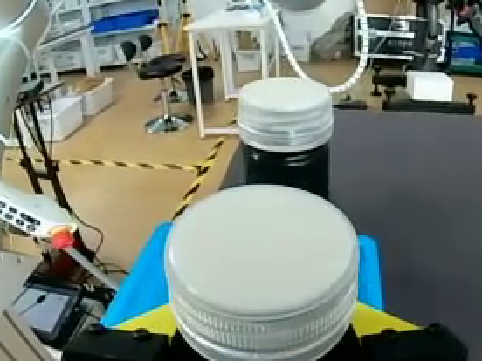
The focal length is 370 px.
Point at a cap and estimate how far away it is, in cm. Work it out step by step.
Pixel: (261, 257)
Opposite edges: (168, 279), (357, 279)
Span in the image = 357 - 168 = 189 px
Actual span ≈ 3.8 cm
Distance = focal length * actual span / span in the image = 370 * 3.8 / 189 = 7.4 cm
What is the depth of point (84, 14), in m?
3.883
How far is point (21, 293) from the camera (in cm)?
75.0
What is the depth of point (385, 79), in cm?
279.7
